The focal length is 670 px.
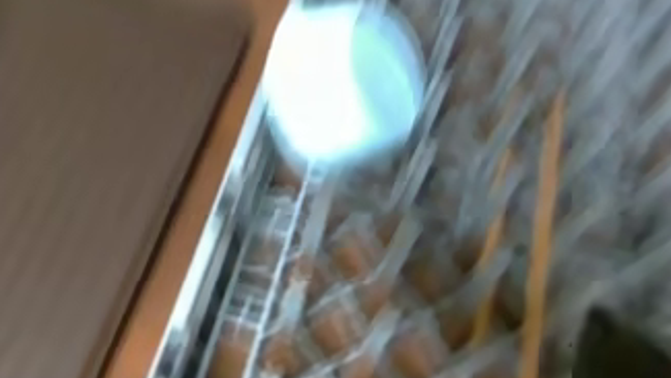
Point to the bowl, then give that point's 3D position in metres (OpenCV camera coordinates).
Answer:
(343,81), at (0.004, -0.069, 0.430)

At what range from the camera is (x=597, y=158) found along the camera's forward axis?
54.8cm

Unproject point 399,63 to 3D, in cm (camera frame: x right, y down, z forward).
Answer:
(4.4, -9.0, 48.3)

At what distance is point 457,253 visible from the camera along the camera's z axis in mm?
506

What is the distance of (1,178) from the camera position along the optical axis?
1.627ft

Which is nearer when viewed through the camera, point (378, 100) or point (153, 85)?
point (378, 100)

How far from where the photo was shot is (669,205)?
53.6 centimetres

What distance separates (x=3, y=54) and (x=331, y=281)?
0.346m

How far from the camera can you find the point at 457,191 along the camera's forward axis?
0.525 m

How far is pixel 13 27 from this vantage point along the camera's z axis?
56.1 centimetres

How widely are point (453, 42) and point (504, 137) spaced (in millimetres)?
97

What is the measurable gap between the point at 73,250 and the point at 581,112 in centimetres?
41.1

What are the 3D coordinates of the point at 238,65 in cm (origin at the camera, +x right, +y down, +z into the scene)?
(-8.5, -10.8, 57.2)

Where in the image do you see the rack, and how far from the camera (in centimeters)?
(263, 267), 48.1 centimeters

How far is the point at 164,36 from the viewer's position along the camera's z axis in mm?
577

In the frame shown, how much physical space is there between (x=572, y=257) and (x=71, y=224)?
36.5 centimetres

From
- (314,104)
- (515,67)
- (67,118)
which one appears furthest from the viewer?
(515,67)

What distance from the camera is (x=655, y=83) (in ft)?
1.870

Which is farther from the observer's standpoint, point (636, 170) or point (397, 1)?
point (397, 1)
